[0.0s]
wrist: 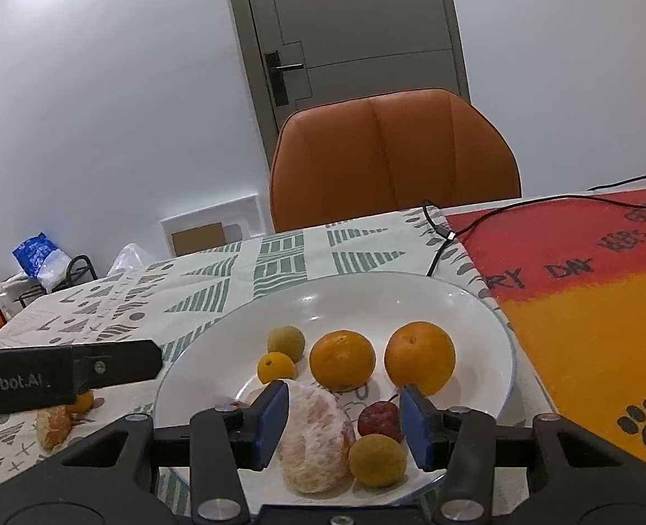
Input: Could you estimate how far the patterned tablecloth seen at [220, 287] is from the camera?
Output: around 43.7 centimetres
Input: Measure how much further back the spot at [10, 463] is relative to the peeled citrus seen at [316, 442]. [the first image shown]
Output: around 4.2 centimetres
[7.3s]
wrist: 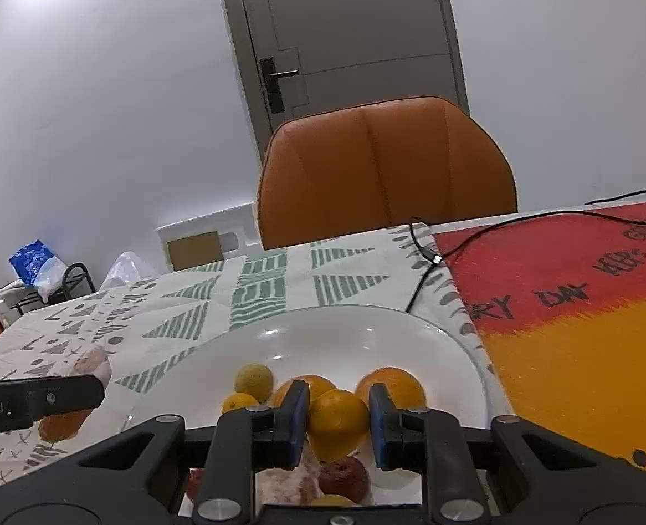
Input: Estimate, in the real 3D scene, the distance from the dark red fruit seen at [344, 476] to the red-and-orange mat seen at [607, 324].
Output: around 23.8 centimetres
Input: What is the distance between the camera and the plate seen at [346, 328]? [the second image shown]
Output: around 28.1 centimetres
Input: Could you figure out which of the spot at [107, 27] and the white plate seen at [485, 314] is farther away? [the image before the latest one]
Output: the spot at [107, 27]
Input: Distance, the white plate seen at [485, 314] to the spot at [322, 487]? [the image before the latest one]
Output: around 13.5 centimetres
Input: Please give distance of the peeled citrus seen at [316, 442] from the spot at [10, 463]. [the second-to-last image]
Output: around 26.7 centimetres
